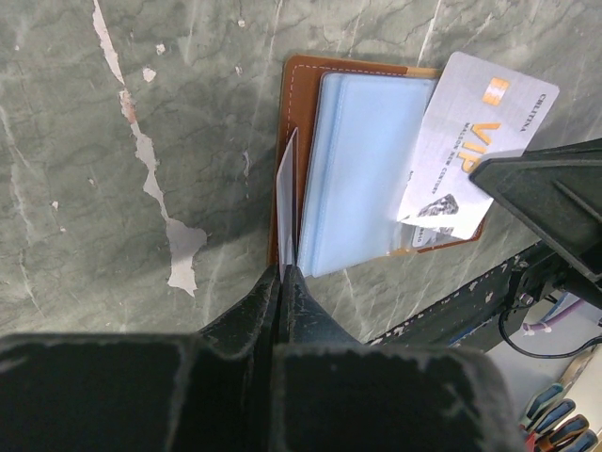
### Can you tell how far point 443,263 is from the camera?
263 mm

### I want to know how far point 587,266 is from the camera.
184 mm

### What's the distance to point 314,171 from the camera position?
154 mm

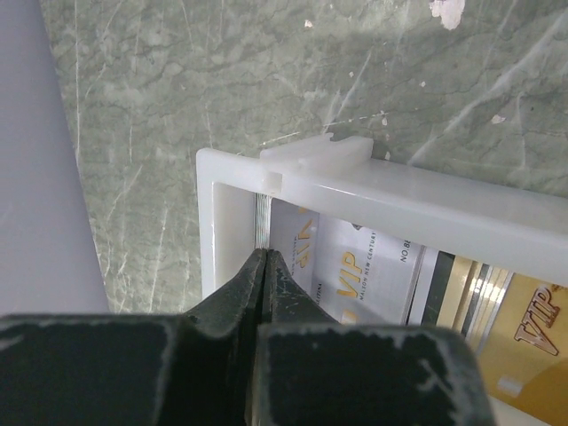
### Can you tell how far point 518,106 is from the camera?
132 mm

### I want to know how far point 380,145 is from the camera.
167 mm

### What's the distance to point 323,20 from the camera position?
164 mm

